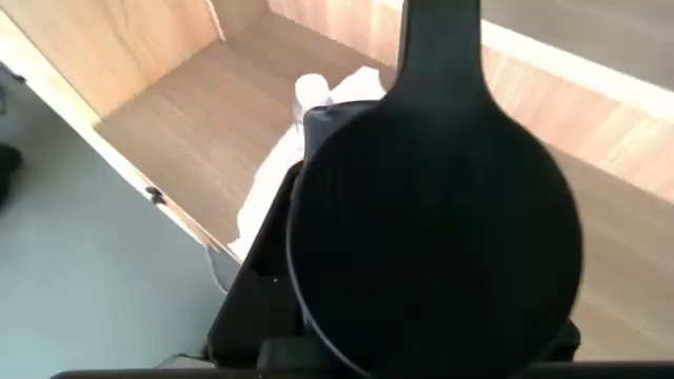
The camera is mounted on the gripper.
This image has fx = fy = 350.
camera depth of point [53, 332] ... 45.3 inches
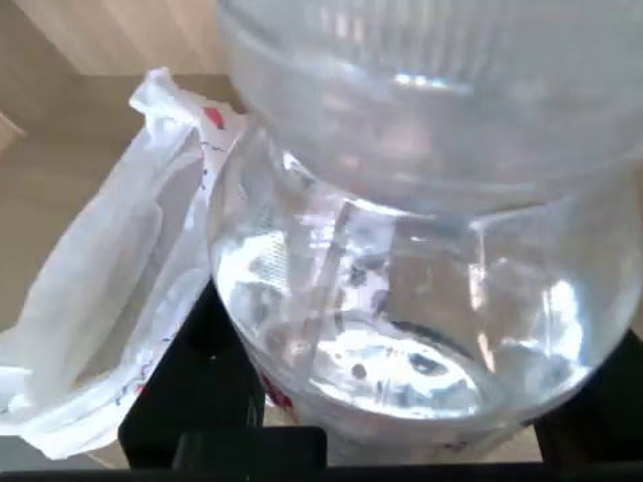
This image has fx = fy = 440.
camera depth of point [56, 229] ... 21.7 inches
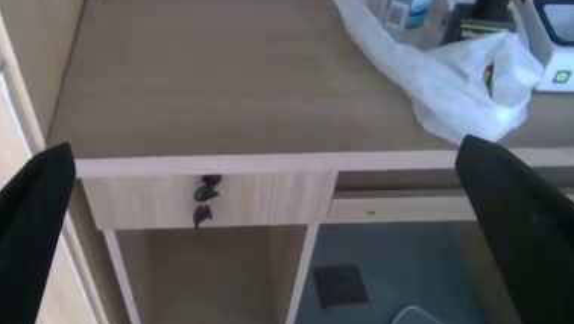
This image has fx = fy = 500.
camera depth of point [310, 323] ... 43.4 inches
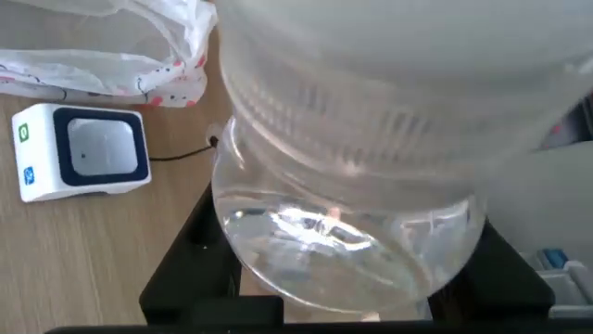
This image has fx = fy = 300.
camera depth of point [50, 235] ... 12.9 inches
